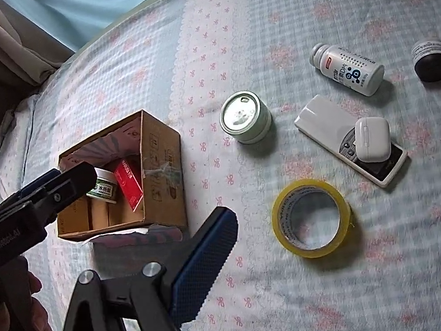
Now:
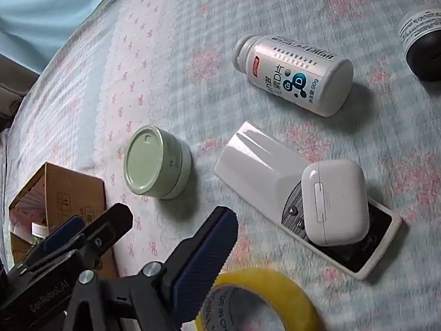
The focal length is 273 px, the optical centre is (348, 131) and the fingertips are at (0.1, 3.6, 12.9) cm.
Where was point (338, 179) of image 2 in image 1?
[376, 126]
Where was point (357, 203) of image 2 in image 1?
[386, 140]
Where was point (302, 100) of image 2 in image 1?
[356, 85]
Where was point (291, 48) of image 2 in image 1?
[351, 55]
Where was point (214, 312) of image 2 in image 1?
[284, 213]
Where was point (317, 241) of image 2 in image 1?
[363, 158]
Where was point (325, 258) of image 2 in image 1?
[363, 173]
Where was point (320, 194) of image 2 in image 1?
[366, 133]
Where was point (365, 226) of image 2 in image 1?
[389, 153]
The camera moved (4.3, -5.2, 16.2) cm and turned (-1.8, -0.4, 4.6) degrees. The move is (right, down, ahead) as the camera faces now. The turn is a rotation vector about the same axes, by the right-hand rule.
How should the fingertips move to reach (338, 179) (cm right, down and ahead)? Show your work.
Match in image 1: (376, 126)
Lens distortion: small
Corrected for the turn = (376, 126) rotated by (1.8, 0.4, -4.6) degrees = (377, 115)
Shift in y = 115 - 179 = -64 px
Pixels from centre = 115 - 131 = -16 px
Depth = (focal length * move down - pixels from centre * move ahead) / shift = (273 * (-5.2) - (-16) * 16.2) / (-64) = (-1419.6 - (-259.2)) / (-64) = -1160.4 / (-64) = 18.1 cm
Right of the camera = (x - centre x) * depth / focal length = (338 - 348) * 18.1 / 273 = -0.7 cm
Down from the camera = (y - centre y) * depth / focal length = (179 - 131) * 18.1 / 273 = 3.2 cm
From the fingertips = (right, down, depth) - fingertips = (-0.7, 3.2, 18.1) - (0.1, 3.6, 12.9) = (-0.8, -0.4, 5.2) cm
Between the fingers? no
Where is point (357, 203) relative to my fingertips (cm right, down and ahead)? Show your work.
Match in image 1: (386, 140)
Lens distortion: small
Corrected for the turn = (386, 140) rotated by (1.8, 0.4, -4.6) degrees = (388, 128)
Shift in y = 128 - 203 = -75 px
Pixels from centre = 128 - 131 = -3 px
Depth = (focal length * move down - pixels from centre * move ahead) / shift = (273 * (-5.2) - (-3) * 16.2) / (-75) = (-1419.6 - (-48.6)) / (-75) = -1371 / (-75) = 18.3 cm
Right of the camera ~ 0.6 cm
Down from the camera ~ 5.0 cm
From the fingertips = (right, down, depth) - fingertips = (0.6, 5.0, 18.3) - (0.1, 3.6, 12.9) = (0.5, 1.4, 5.4) cm
Between the fingers? no
